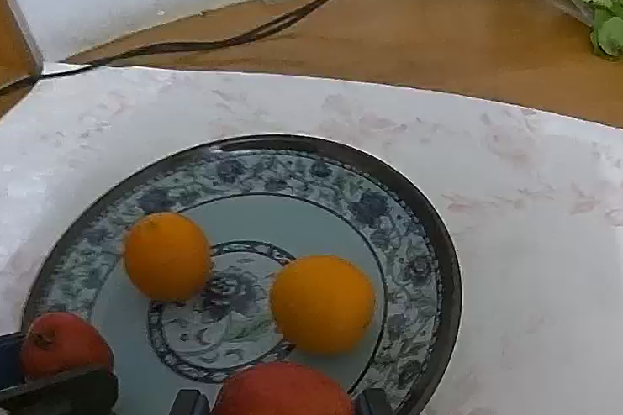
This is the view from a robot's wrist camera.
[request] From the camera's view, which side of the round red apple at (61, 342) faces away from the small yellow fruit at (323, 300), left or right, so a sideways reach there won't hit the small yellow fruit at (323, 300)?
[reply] Left
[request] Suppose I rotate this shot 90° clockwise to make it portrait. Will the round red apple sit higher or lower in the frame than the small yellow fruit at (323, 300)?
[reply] Higher
